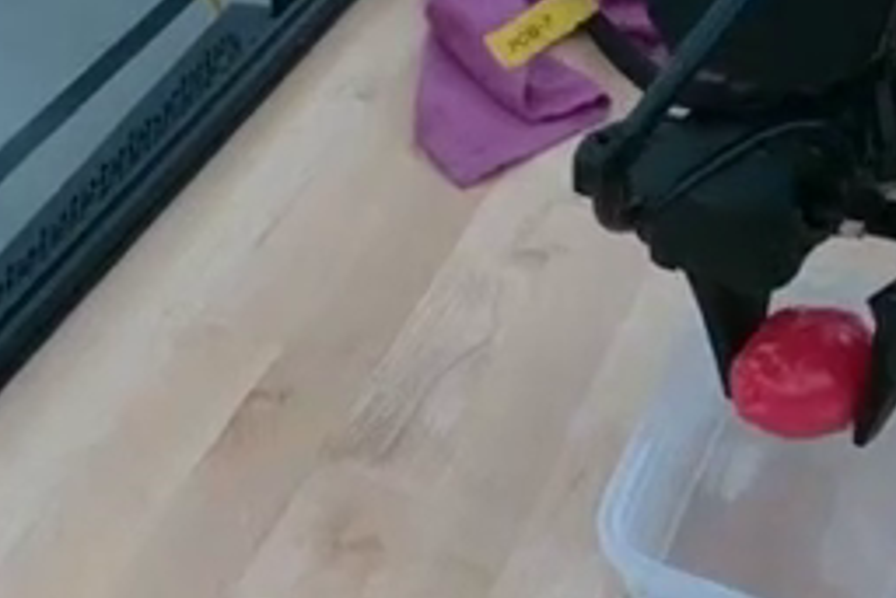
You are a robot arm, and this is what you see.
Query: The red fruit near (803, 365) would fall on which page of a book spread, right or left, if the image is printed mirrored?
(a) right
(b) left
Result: b
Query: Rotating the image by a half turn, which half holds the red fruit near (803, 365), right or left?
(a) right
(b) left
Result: b
